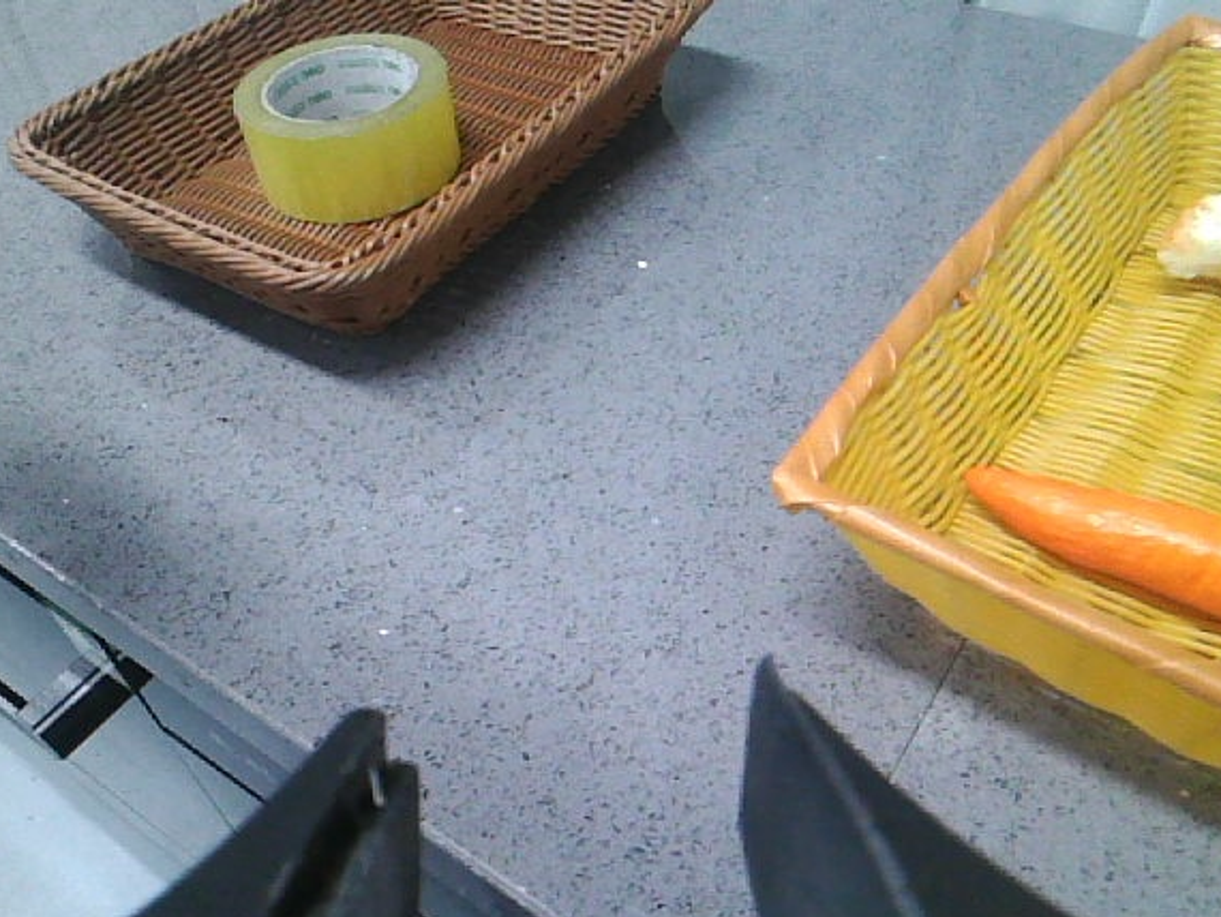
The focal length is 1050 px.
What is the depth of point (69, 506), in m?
0.448
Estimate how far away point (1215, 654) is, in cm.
33.5
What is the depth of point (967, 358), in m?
0.395
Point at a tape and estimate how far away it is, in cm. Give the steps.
Pixel: (345, 123)
Endpoints: (248, 149), (456, 108)
Apparent size = √((456 - 248)² + (149 - 108)²) = 212 px
True size ≈ 10.8 cm
Depth = focal length · true size / apparent size = 1050 · 10.8 / 212 = 53.5 cm
